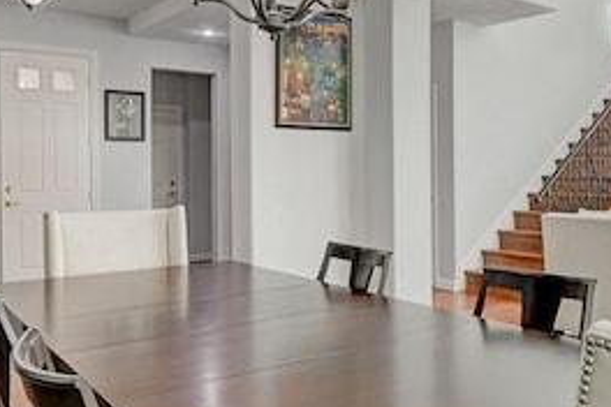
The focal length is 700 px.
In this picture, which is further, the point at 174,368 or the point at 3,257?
the point at 3,257

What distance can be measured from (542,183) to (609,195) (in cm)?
98

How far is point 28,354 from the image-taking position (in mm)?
1344

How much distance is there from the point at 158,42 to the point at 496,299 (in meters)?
4.34

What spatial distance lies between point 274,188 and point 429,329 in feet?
9.41

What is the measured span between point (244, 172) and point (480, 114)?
291 cm

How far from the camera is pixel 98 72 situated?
731 centimetres

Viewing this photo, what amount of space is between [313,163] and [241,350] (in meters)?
3.10

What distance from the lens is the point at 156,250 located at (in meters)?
3.45

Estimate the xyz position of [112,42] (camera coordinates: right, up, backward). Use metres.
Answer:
(-1.81, 1.59, -7.38)

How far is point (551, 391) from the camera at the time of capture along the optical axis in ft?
4.25

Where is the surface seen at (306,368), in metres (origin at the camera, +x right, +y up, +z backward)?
(0.01, -0.36, -1.58)

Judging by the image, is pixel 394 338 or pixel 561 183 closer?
pixel 394 338

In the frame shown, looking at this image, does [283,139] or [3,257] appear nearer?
[283,139]

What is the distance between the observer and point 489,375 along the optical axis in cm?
142

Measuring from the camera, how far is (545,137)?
7211 mm

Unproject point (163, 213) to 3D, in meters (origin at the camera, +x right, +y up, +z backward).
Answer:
(-0.62, -0.04, -3.46)

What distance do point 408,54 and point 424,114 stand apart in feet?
1.40

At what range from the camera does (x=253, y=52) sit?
4.59 metres

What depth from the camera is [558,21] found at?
7301mm

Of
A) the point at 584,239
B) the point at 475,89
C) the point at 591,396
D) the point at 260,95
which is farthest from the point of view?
the point at 475,89

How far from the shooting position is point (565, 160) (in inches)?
280

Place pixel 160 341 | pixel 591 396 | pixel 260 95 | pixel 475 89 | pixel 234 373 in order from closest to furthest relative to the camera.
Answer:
pixel 591 396, pixel 234 373, pixel 160 341, pixel 260 95, pixel 475 89
